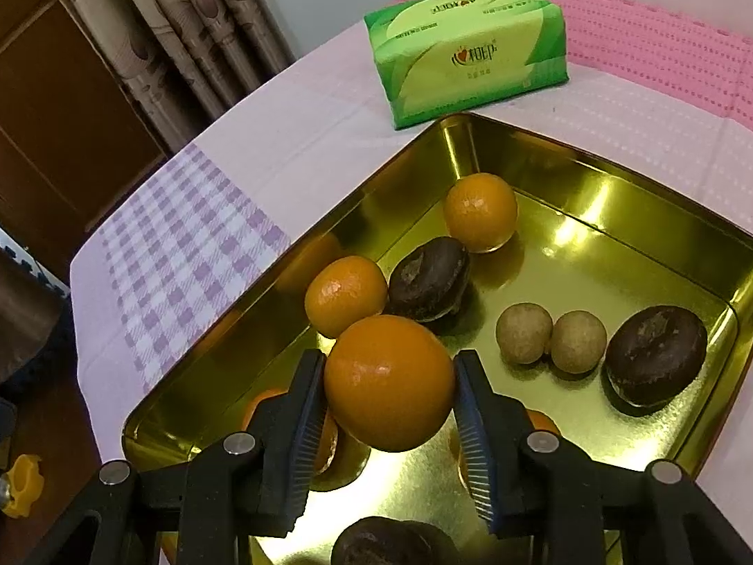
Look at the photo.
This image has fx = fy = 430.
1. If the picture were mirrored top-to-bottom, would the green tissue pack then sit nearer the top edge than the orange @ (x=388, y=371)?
no
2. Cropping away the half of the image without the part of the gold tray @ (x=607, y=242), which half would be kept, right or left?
right
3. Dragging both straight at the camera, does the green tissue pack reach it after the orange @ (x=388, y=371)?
yes
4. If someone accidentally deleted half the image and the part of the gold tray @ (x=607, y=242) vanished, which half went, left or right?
right
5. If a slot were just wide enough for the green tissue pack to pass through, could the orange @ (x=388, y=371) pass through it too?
yes
